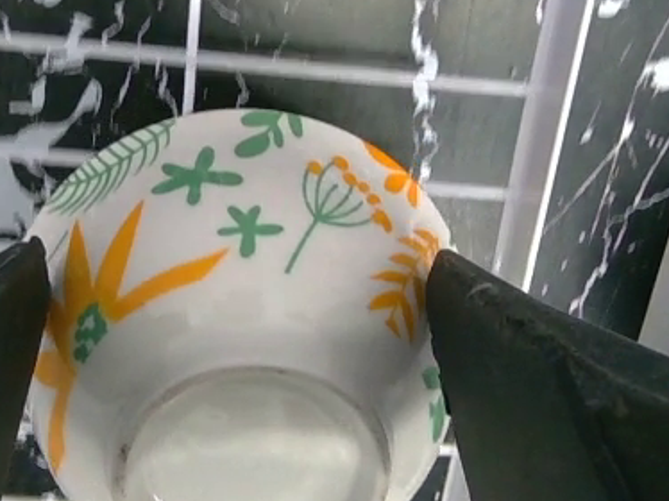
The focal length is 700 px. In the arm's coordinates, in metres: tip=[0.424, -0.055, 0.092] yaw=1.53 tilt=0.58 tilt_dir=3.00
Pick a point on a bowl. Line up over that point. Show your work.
Bowl: at (238, 412)
Going straight down, the gripper lands at: (234, 260)
Gap right in the image ≈ -0.001 m
Gap up in the image ≈ -0.014 m
Image right, in the arm's axes = (cos(yaw), sin(yaw)) = (cos(1.53), sin(1.53)) = (0.041, 0.999)
Image up, in the arm's axes = (-sin(yaw), cos(yaw)) = (-0.999, 0.041)
Move = gap right × image right + gap up × image up = -0.001 × (0.041, 0.999) + (-0.014) × (-0.999, 0.041) = (0.014, -0.002) m
Goal = tip + move = (0.424, -0.055) + (0.014, -0.002) = (0.438, -0.057) m
Distance to move = √(0.014² + (-0.002)²) = 0.014 m
Lined up before moving (within 0.02 m)? 0.014 < 0.02, so yes
